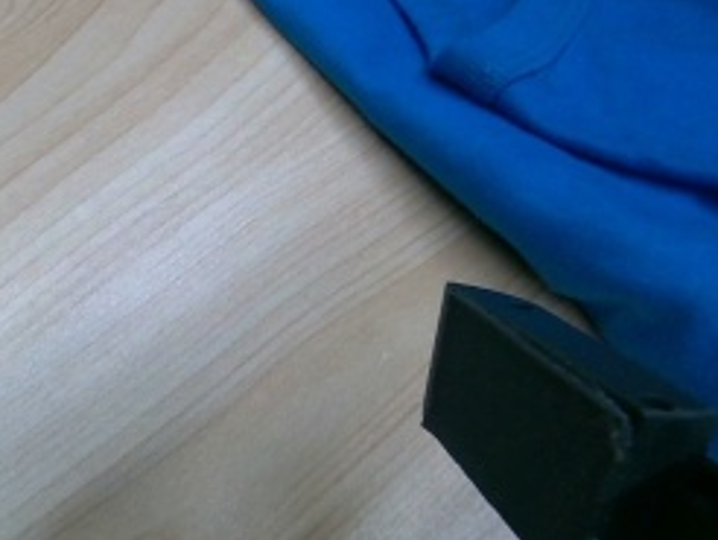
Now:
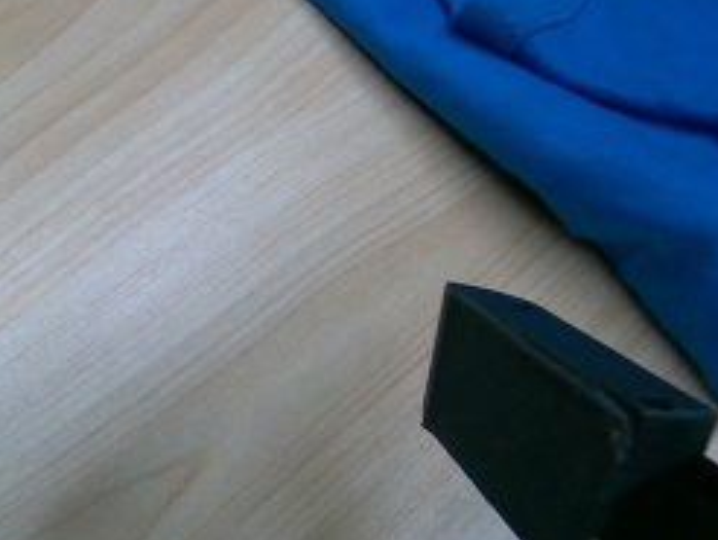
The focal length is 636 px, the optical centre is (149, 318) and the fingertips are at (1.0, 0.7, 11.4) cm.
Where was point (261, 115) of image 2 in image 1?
[237, 161]
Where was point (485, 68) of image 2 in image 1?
[463, 118]
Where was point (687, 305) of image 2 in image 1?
[668, 370]
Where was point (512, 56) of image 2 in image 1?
[490, 105]
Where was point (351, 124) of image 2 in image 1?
[328, 170]
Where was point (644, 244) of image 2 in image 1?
[624, 307]
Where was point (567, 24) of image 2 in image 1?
[545, 72]
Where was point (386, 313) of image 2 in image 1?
[362, 374]
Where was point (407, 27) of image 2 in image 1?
[384, 72]
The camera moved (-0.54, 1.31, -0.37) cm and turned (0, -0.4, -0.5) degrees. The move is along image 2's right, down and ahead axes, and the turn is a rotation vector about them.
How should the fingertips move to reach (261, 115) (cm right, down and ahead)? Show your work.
In image 1: (237, 161)
Lens distortion: small
Without the rotation = (237, 161) rotated by (0, 0.4, 0.5) degrees = (243, 162)
Disparity in y = 162 - 115 = 47 px
Pixels from centre = 162 - 318 = -156 px
Depth = (focal length * move down - pixels from centre * move ahead) / disparity = (636 * 1.31 - (-156) * (-0.37)) / 47 = (833.16 - 57.72) / 47 = 775.44 / 47 = 16.5 cm
Right of the camera = (x - centre x) * depth / focal length = (261 - 149) * 16.5 / 636 = 2.9 cm
Down from the camera = (y - centre y) * depth / focal length = (115 - 318) * 16.5 / 636 = -5.3 cm
From the fingertips = (right, down, depth) - fingertips = (2.9, -5.3, 16.5) - (1.0, 0.7, 11.4) = (1.9, -6.0, 5.1) cm
Between the fingers? no
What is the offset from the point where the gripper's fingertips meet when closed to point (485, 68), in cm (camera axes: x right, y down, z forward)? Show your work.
In image 1: (463, 118)
Lens distortion: small
Without the rotation = (463, 118) rotated by (0, 0.4, 0.5) degrees = (470, 120)
Disparity in y = 120 - 68 = 52 px
Pixels from centre = 120 - 318 = -198 px
Depth = (focal length * move down - pixels from centre * move ahead) / disparity = (636 * 1.31 - (-198) * (-0.37)) / 52 = (833.16 - 73.26) / 52 = 759.9 / 52 = 14.6 cm
Right of the camera = (x - centre x) * depth / focal length = (485 - 149) * 14.6 / 636 = 7.7 cm
Down from the camera = (y - centre y) * depth / focal length = (68 - 318) * 14.6 / 636 = -5.7 cm
From the fingertips = (right, down, depth) - fingertips = (7.7, -5.7, 14.6) - (1.0, 0.7, 11.4) = (6.7, -6.4, 3.2) cm
Between the fingers? no
